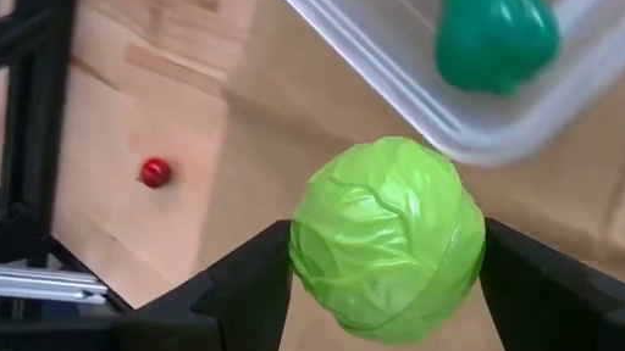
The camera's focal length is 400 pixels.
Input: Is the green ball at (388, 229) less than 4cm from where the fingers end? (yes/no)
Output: yes
